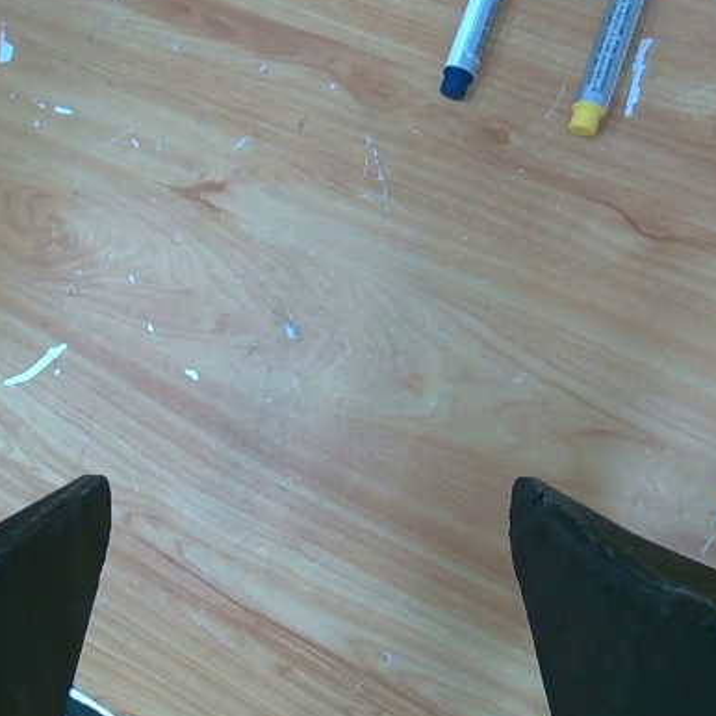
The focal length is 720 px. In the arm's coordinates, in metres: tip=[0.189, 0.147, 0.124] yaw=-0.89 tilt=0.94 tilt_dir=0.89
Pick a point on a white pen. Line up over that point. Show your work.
White pen: at (460, 67)
Going straight down, the gripper lands at: (380, 465)
Gap right in the image ≈ 0.031 m
Gap up in the image ≈ 0.135 m
Image right, in the arm's axes = (cos(yaw), sin(yaw)) = (cos(-0.89), sin(-0.89)) = (0.629, -0.777)
Image up, in the arm's axes = (-sin(yaw), cos(yaw)) = (0.777, 0.629)
Move = gap right · image right + gap up · image up = 0.031 · (0.629, -0.777) + 0.135 · (0.777, 0.629) = (0.124, 0.061) m
Goal = tip + move = (0.189, 0.147) + (0.124, 0.061) = (0.313, 0.208) m
Distance to move = √(0.124² + 0.061²) = 0.138 m
Already lined up (within 0.02 m)? 0.138 ≥ 0.02, so no
